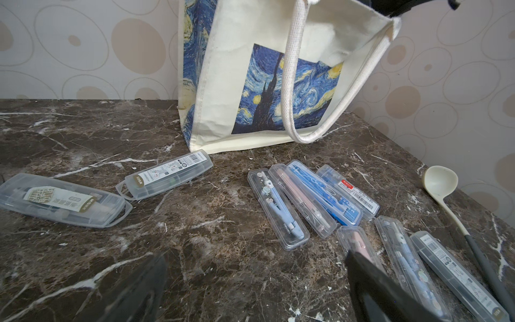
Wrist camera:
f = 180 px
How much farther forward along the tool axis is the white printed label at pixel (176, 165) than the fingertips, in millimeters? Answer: Roughly 196 mm ahead of the tips.
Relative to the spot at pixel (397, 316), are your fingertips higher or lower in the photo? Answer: In the photo, the fingertips appear higher than the spot at pixel (397, 316).
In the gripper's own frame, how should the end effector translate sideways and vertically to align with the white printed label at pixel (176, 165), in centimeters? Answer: You'd move 13 cm to the left and 5 cm down.
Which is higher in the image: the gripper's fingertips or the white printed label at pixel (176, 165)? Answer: The white printed label at pixel (176, 165) is higher in the image.
